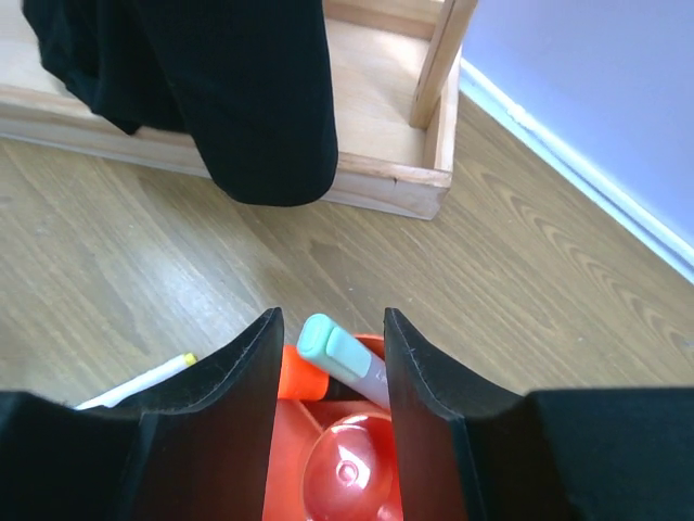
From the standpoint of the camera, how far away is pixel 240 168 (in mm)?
235

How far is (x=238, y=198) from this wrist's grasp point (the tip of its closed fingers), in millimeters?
146

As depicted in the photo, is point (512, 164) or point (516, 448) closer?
point (516, 448)

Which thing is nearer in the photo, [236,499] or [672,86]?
[236,499]

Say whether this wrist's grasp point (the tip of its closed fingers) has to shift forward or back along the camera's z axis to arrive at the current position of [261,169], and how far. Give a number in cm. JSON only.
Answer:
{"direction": "forward", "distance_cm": 8.8}

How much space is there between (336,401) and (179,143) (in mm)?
230

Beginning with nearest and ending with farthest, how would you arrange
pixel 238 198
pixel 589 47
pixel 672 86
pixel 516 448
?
pixel 516 448, pixel 238 198, pixel 672 86, pixel 589 47

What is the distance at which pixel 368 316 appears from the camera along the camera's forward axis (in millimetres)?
339

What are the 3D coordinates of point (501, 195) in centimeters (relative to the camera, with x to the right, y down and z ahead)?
(14.3, -6.3, 40.0)

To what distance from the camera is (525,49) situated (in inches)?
16.27

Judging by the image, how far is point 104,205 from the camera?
34.9 cm

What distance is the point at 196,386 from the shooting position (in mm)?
82

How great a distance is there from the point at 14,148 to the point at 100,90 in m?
0.154

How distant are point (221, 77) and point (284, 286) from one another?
18.6 centimetres

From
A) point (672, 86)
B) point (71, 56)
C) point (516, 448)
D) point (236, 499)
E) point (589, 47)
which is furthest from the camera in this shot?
point (589, 47)

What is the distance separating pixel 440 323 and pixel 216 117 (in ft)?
0.756

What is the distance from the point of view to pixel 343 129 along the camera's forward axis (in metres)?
0.402

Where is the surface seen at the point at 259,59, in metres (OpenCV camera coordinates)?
(-0.039, -0.087, 0.181)

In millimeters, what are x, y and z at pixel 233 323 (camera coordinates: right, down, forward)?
(-89, 47, 324)

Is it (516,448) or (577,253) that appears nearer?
(516,448)

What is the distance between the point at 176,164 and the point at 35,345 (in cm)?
17.2

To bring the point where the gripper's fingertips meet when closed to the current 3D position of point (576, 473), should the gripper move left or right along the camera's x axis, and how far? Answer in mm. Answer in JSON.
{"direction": "right", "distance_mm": 23}

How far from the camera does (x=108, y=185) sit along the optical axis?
35.6 cm

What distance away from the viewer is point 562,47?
1.267 feet

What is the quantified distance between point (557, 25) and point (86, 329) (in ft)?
1.532

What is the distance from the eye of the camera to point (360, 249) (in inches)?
14.22

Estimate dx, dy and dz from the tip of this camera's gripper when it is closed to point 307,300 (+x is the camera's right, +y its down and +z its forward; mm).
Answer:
(-28, 10, 189)
